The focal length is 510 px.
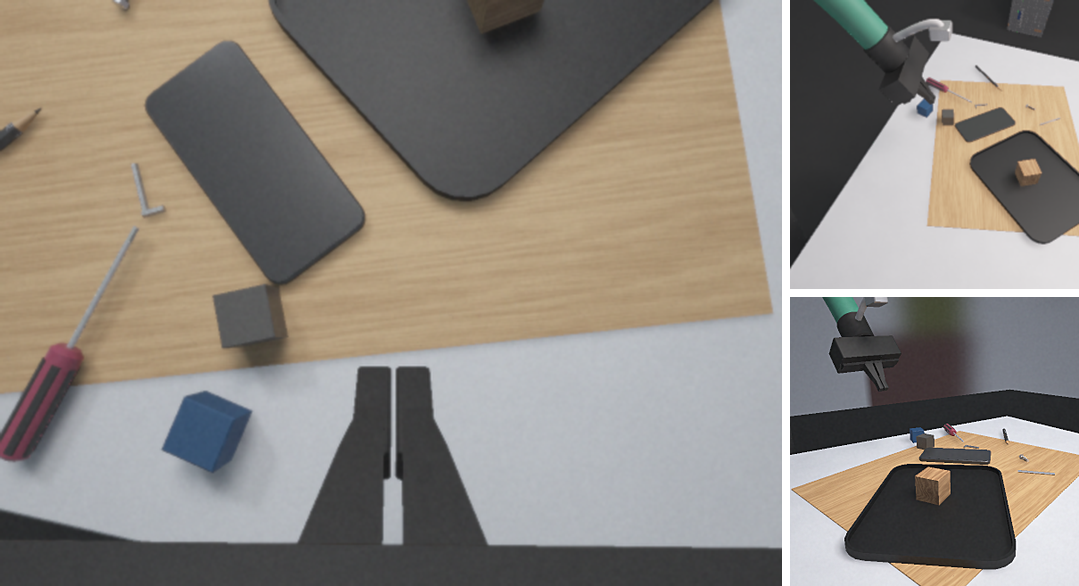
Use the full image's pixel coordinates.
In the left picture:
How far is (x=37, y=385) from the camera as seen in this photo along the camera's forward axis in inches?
11.40

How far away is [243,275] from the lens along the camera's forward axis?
1.016ft

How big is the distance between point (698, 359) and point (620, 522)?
10.5cm

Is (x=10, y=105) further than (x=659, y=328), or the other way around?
(x=10, y=105)

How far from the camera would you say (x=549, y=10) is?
312mm

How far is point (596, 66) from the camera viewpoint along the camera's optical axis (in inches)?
12.12

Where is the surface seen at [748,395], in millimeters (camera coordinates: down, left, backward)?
(60, -207, -293)

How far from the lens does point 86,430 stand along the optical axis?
30.8 cm

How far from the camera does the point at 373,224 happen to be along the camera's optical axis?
1.013 feet

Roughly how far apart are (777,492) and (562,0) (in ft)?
1.037

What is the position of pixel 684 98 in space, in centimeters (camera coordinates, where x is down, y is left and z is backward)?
(-11.8, -17.9, -30.7)

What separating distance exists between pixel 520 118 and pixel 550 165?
34 mm

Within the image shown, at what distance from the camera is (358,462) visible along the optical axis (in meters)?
0.122

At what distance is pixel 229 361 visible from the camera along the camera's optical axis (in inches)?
12.03

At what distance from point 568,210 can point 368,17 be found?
173mm

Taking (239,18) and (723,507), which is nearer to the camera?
(723,507)
